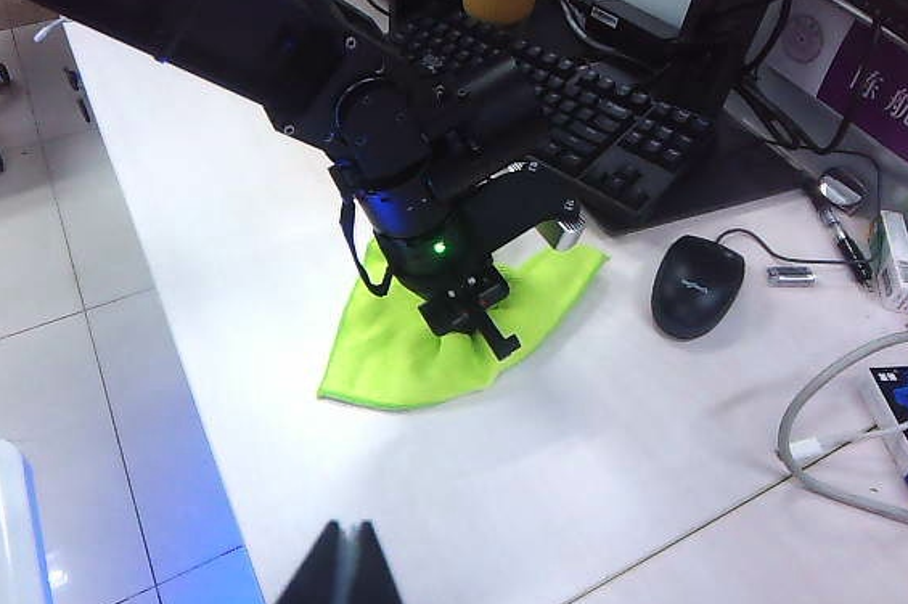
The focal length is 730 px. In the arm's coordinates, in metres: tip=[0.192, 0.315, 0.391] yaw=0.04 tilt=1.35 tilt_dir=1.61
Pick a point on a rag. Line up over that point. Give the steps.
Rag: at (407, 363)
Spot straight below the gripper: below the image
Gap right in the image ≈ 0.005 m
Gap up in the image ≈ 0.284 m
Image right, in the arm's axes = (cos(yaw), sin(yaw)) = (cos(0.04), sin(0.04)) = (0.999, 0.040)
Image up, in the arm's axes = (-sin(yaw), cos(yaw)) = (-0.040, 0.999)
Move = gap right * image right + gap up * image up = 0.005 * (0.999, 0.040) + 0.284 * (-0.040, 0.999) = (-0.006, 0.284) m
New position = tip + move = (0.192, 0.315) + (-0.006, 0.284) = (0.186, 0.599) m
Length of the move = sqrt((-0.006)^2 + 0.284^2) = 0.284 m
Lined up before the move (within 0.02 m)? 0.284 >= 0.02, so no
